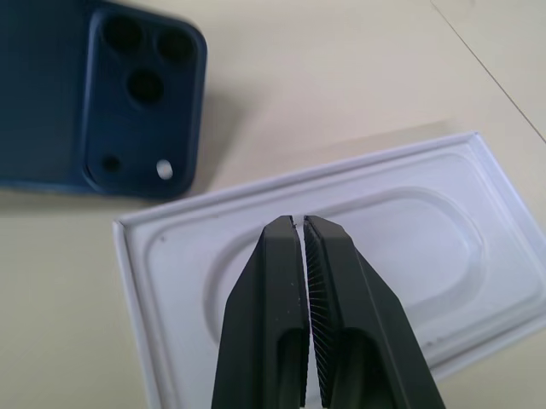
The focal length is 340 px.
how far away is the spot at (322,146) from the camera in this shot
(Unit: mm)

168 millimeters from the camera.

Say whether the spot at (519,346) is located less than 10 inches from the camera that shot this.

Yep

